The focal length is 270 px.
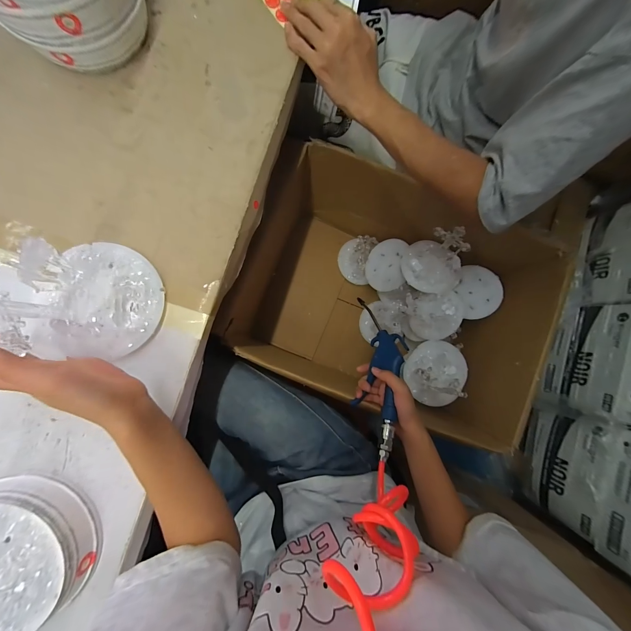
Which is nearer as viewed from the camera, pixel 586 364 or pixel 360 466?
pixel 360 466

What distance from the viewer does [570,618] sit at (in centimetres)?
19.4

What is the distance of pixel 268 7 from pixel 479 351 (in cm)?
74.5

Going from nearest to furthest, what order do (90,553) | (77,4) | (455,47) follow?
(77,4) < (90,553) < (455,47)

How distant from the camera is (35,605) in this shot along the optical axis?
0.257 m

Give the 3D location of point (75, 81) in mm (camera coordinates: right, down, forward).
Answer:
(-282, -274, 316)

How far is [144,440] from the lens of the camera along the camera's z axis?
0.825ft

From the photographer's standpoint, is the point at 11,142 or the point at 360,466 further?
the point at 360,466

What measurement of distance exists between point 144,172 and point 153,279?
13.3 centimetres

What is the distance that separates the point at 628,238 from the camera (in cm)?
97.7

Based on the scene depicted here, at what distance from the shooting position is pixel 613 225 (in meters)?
1.050

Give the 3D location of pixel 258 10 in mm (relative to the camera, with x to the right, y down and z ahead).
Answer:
(-73, -393, 347)

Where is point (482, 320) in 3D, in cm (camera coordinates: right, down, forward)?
(41.9, 1.3, 67.5)

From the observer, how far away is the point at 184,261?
1.050 ft

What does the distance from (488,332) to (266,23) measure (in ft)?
2.316

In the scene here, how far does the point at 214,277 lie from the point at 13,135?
270mm

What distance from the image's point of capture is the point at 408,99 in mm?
536

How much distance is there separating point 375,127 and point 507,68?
18.9cm

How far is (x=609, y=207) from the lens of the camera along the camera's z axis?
3.558 feet

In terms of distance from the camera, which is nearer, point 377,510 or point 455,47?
point 377,510

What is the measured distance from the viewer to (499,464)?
109.1cm

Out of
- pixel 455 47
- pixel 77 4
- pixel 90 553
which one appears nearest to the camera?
pixel 77 4

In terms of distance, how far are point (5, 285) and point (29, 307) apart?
4.8cm
